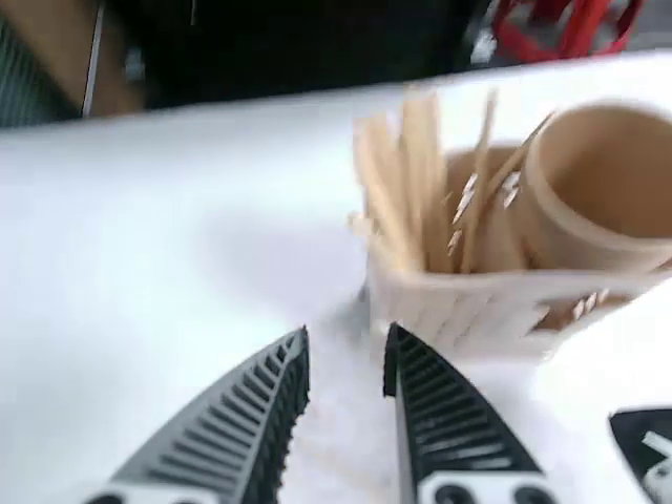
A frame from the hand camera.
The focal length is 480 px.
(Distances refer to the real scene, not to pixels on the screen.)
Question: Measure the straight-line distance from pixel x=285, y=170 to pixel x=144, y=238.
Answer: 4.7 inches

Question: Depth of pixel x=144, y=238 from the viewer?
Answer: 13.9 inches

Question: Pixel x=357, y=187 or pixel x=471, y=459: which one is nearer the camera?
Answer: pixel x=471, y=459

Question: Please report the distance between the lens and pixel x=342, y=268.
Answer: 13.6 inches

Question: Check if pixel x=571, y=84 is closer to camera than pixel x=534, y=437. Reply YES or NO.
Answer: NO

Question: From the camera, how far is pixel x=285, y=170?
Answer: 14.9 inches

